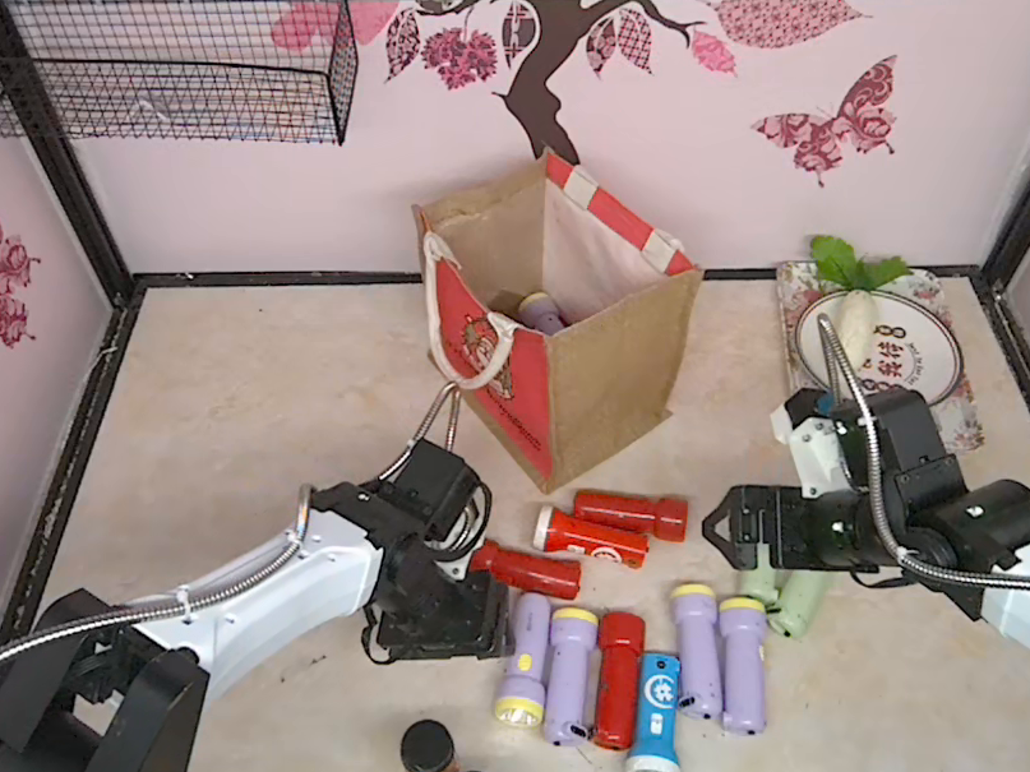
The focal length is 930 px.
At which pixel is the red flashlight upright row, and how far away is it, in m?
(622, 637), 0.886 m
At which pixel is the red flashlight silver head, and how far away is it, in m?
(555, 531), 0.948 m
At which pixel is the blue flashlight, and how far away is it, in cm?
(657, 759), 80.6 cm
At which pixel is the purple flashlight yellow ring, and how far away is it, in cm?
(572, 629), 88.4 cm
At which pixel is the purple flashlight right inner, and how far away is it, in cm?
(698, 648), 87.7 cm
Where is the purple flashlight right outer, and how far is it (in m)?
(746, 620), 0.890 m
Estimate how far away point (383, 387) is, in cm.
113.0
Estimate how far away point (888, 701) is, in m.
0.883
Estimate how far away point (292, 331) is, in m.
1.184
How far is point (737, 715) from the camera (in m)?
0.843
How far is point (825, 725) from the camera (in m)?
0.865
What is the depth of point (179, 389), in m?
1.116
